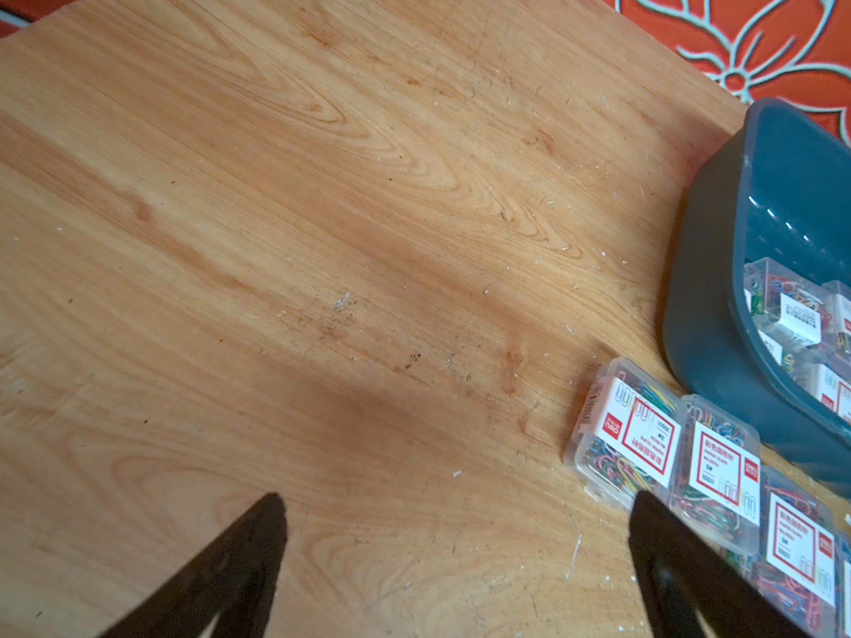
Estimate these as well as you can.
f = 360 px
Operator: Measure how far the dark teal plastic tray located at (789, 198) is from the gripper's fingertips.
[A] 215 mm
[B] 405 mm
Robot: B
